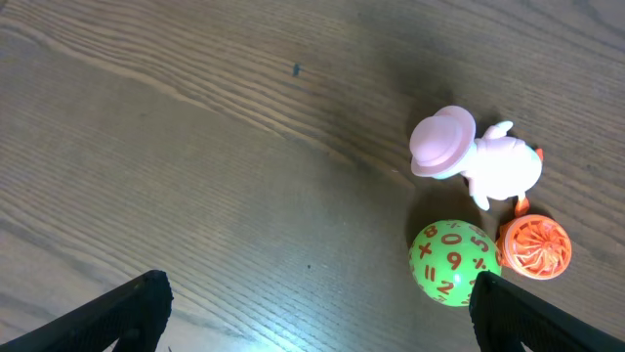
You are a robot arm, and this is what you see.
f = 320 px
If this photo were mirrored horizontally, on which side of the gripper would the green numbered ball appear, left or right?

left

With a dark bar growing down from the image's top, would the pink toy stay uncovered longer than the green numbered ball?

no

